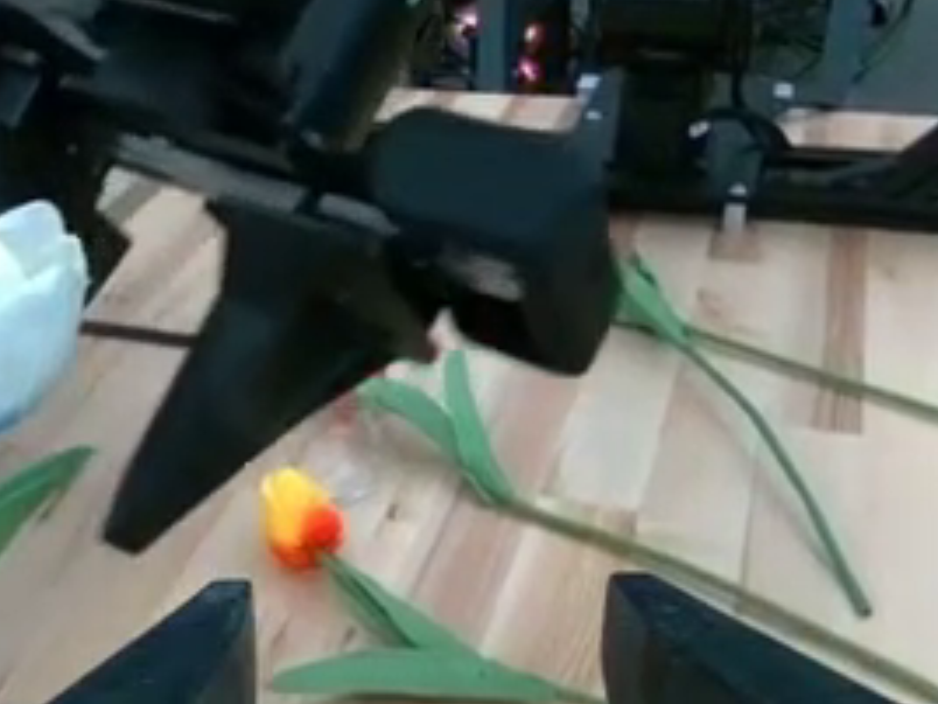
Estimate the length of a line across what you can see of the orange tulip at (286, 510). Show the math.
True span ≈ 3.7 cm
Edge pixels: (263, 487), (327, 551)
Span in pixels = √((327 − 263)² + (551 − 487)²) = 91 px
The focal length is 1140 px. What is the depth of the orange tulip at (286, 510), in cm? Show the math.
Distance = focal length × true span ÷ span in pixels = 1140 × 3.7 ÷ 91 = 46.4 cm
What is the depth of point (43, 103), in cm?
25.7
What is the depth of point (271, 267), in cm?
21.6
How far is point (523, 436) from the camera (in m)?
0.54
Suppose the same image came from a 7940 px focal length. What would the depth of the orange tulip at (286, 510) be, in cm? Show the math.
Distance = focal length × true span ÷ span in pixels = 7940 × 3.7 ÷ 91 = 322.8 cm
